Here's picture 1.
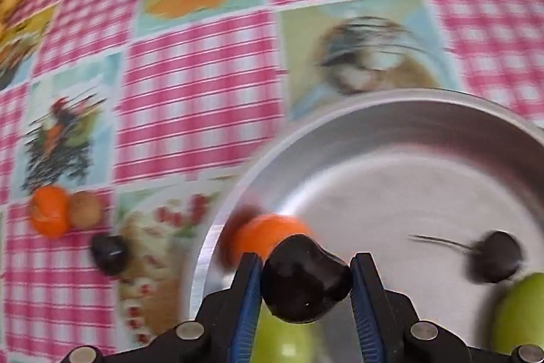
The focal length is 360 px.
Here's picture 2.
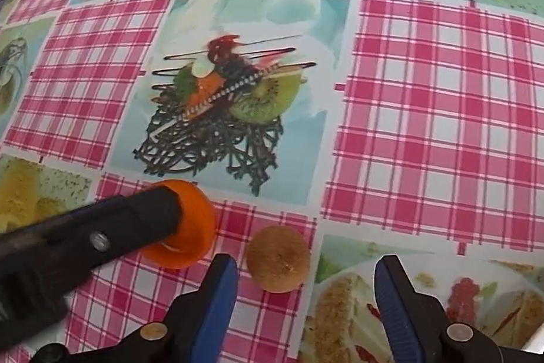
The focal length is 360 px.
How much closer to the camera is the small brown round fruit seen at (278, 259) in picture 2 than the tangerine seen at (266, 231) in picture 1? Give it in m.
0.037 m.

